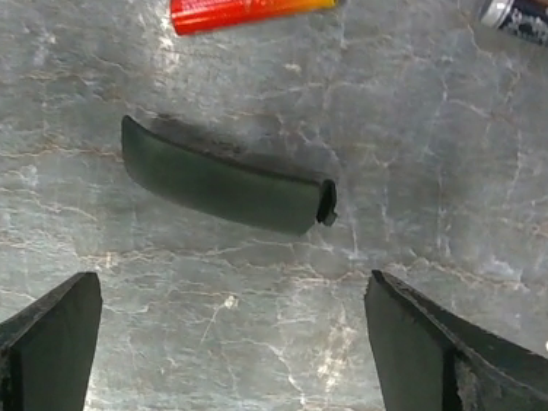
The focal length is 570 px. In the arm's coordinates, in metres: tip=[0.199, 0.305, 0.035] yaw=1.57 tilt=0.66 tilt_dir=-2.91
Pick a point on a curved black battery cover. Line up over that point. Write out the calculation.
Curved black battery cover: at (223, 188)
Where the gripper would land: (245, 259)
Error right in the picture ≈ -0.005 m
Error up in the picture ≈ 0.024 m
Picture right, in the arm's axes = (cos(yaw), sin(yaw)) = (cos(1.57), sin(1.57)) = (0.001, 1.000)
Picture up, in the arm's axes = (-sin(yaw), cos(yaw)) = (-1.000, 0.001)
Move = error right × picture right + error up × picture up = -0.005 × (0.001, 1.000) + 0.024 × (-1.000, 0.001) = (-0.024, -0.005) m
Goal = tip + move = (0.199, 0.305) + (-0.024, -0.005) = (0.175, 0.300) m
Distance to move = √((-0.024)² + (-0.005)²) = 0.025 m
Lined up to begin with (within 0.02 m)? 0.025 ≥ 0.02, so no
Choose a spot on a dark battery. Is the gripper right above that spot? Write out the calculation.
Dark battery: at (512, 10)
Where the gripper would land: (245, 259)
Error right in the picture ≈ 0.067 m
Error up in the picture ≈ 0.069 m
Picture right, in the arm's axes = (cos(yaw), sin(yaw)) = (cos(1.57), sin(1.57)) = (0.001, 1.000)
Picture up, in the arm's axes = (-sin(yaw), cos(yaw)) = (-1.000, 0.001)
Move = error right × picture right + error up × picture up = 0.067 × (0.001, 1.000) + 0.069 × (-1.000, 0.001) = (-0.069, 0.067) m
Goal = tip + move = (0.199, 0.305) + (-0.069, 0.067) = (0.130, 0.372) m
Distance to move = √((-0.069)² + 0.067²) = 0.096 m
Lined up (within 0.02 m)? 0.096 ≥ 0.02, so no
